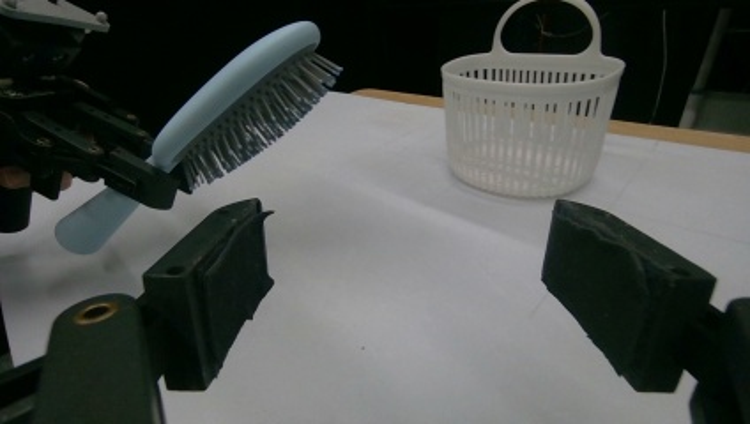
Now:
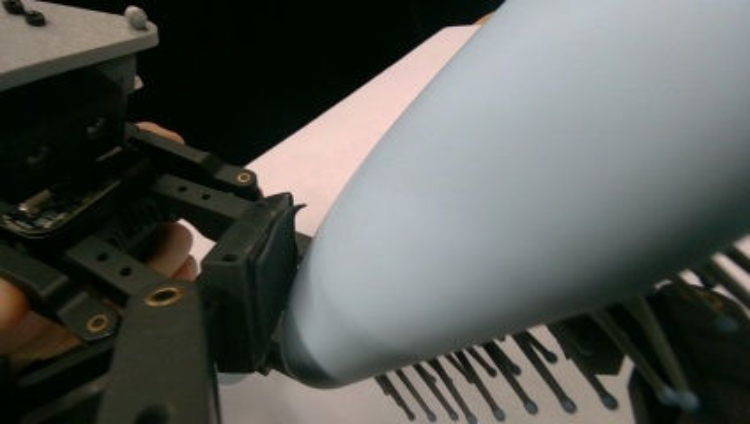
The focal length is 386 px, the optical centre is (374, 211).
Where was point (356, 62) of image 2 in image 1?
hidden
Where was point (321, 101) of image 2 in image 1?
hidden
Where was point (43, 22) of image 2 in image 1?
moved
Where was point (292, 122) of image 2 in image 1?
hidden
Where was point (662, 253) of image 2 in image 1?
moved
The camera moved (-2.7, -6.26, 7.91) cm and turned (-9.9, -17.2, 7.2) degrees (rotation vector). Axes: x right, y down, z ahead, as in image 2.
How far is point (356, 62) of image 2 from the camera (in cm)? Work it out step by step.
Same point in image 1: hidden, so can't triangulate
Depth ~ 123.7 cm
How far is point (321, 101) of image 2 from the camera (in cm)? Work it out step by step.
Same point in image 1: hidden, so can't triangulate
Depth ~ 118.8 cm
